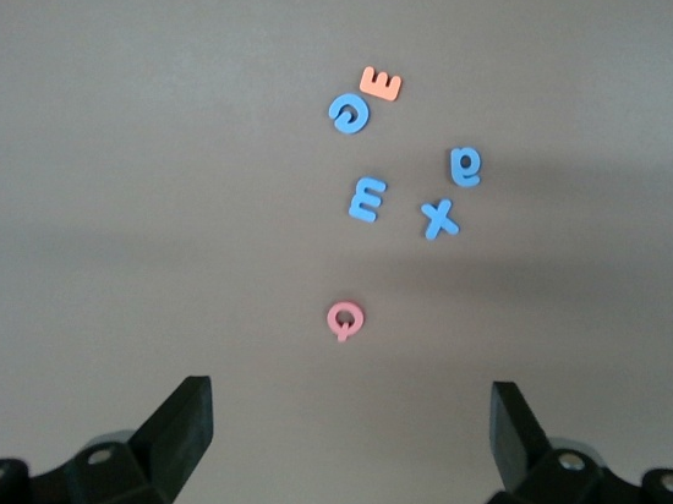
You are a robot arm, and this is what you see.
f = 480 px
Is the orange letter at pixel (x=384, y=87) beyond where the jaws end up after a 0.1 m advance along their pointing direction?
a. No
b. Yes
b. Yes
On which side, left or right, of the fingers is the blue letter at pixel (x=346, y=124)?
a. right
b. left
b. left
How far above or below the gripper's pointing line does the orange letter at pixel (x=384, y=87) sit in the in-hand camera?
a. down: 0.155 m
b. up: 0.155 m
b. up: 0.155 m
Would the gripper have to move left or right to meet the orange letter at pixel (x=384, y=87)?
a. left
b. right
b. right
